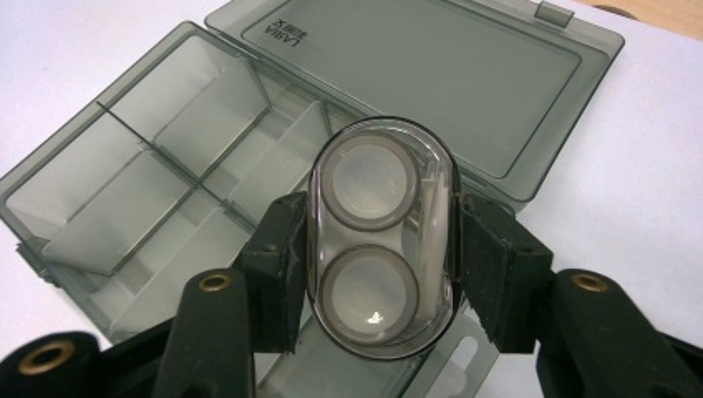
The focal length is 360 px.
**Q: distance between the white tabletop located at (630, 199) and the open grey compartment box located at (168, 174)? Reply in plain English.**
Looks like 228 mm.

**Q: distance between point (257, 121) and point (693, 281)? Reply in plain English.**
Looks like 229 mm.

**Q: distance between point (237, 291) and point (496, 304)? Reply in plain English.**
Looks like 48 mm.

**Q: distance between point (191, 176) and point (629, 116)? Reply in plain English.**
Looks like 236 mm.

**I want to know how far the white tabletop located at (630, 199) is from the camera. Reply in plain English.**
175 mm.

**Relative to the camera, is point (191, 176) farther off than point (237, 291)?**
yes

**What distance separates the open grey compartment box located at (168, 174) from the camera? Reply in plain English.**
Maybe 178 mm.

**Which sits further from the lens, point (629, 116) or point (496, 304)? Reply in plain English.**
That's point (629, 116).

